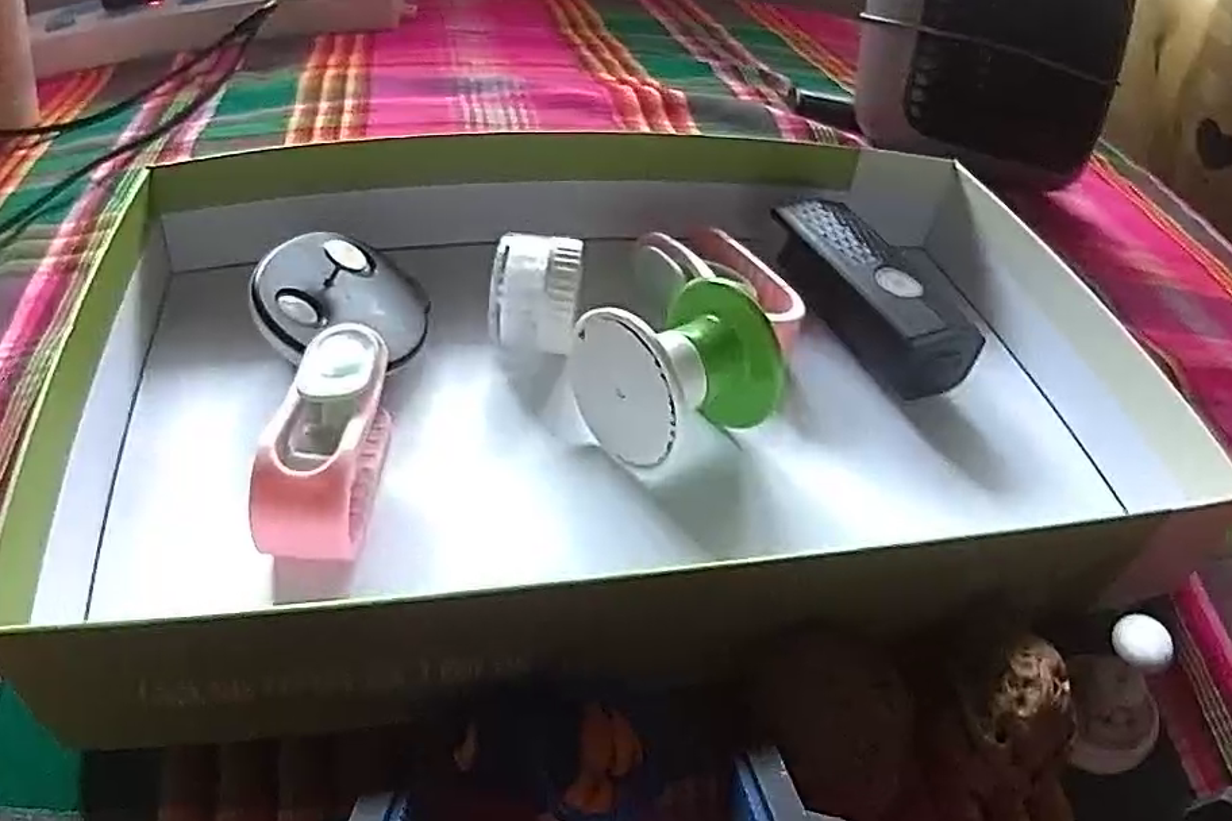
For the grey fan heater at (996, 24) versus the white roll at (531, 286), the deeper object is the grey fan heater.
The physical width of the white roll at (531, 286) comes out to 1.9 cm.
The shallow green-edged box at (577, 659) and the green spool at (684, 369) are 6.5 cm apart.
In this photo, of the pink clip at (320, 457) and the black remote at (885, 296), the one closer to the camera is the pink clip.
